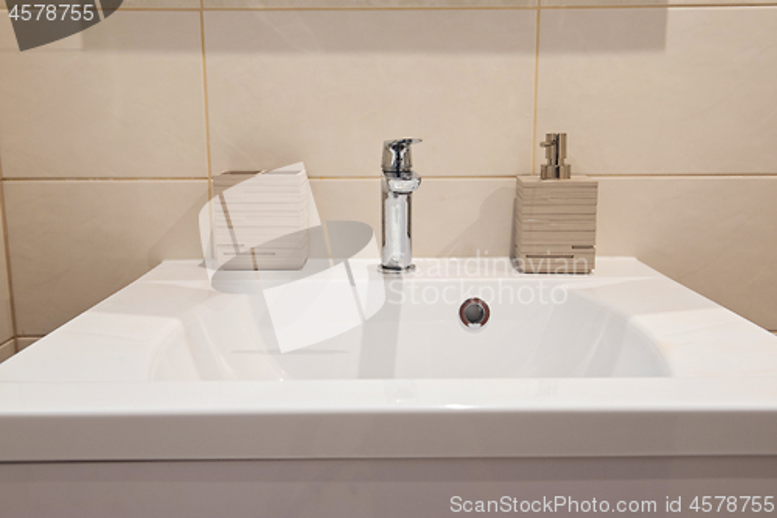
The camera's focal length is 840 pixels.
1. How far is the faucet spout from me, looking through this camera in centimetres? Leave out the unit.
95.2
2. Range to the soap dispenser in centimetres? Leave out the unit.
96.0
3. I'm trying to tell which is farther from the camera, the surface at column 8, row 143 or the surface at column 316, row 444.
surface at column 8, row 143
